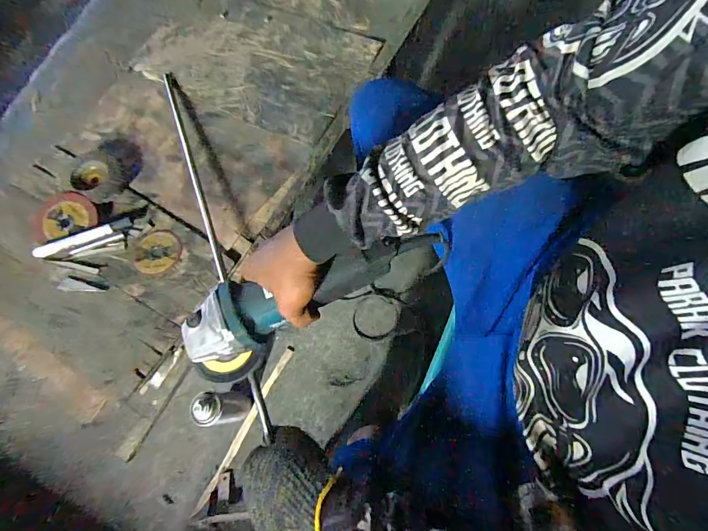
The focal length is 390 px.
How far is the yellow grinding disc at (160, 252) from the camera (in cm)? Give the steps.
Edges: (131, 250), (182, 250)
Real size ≈ 7.6 cm
Apparent size = 182 − 131 = 51 px
Distance from the camera = focal length × real size / apparent size = 390 × 7.6 / 51 = 58.1 cm
